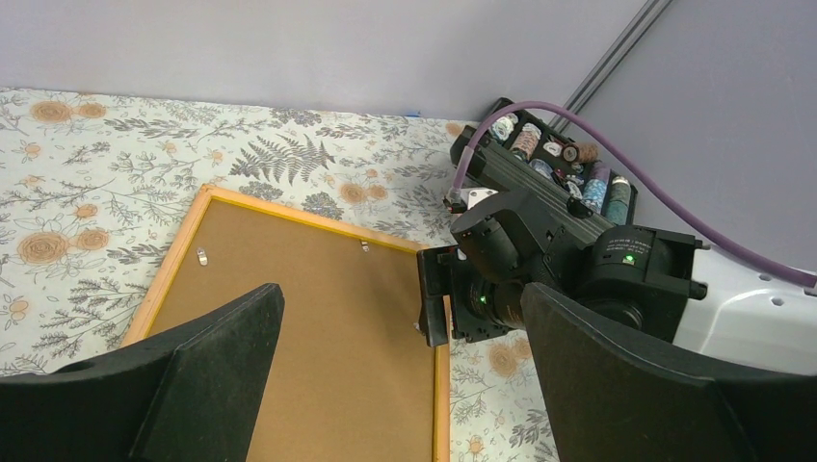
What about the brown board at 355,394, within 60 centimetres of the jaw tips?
yes
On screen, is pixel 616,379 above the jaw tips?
no
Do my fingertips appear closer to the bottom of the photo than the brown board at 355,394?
no
